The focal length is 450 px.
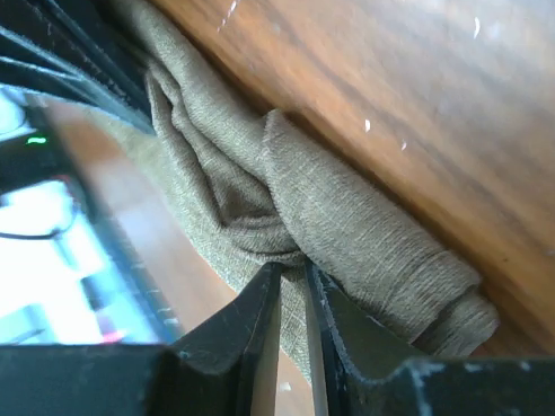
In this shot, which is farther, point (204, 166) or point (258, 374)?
point (204, 166)

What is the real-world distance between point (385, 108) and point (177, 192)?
9.0cm

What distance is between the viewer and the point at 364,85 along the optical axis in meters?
0.107

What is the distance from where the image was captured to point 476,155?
0.089m

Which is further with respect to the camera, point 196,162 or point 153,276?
point 153,276

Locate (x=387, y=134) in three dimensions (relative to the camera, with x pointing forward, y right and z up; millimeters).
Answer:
(107, 27, 18)

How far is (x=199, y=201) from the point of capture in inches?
5.85

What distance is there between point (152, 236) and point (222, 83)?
0.741 ft

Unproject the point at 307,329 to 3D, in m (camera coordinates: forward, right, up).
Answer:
(0.140, 0.010, -0.039)

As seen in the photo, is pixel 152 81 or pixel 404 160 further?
pixel 152 81

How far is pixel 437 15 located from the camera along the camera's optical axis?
0.085 meters

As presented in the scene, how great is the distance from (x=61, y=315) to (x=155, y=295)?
235.1 centimetres

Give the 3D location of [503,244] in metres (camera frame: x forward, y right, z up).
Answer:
(0.092, 0.048, -0.008)

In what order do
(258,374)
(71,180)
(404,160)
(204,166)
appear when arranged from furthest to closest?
(71,180)
(204,166)
(404,160)
(258,374)

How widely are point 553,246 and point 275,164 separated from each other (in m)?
0.071

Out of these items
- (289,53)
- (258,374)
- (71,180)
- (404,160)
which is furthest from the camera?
(71,180)

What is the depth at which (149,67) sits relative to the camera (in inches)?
7.07

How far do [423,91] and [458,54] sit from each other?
0.46 inches

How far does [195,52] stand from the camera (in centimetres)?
16.3

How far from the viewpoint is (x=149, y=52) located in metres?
0.181

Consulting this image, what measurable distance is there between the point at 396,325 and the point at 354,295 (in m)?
0.014

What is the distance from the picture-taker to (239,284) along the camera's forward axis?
0.158m

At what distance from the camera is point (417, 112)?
97mm
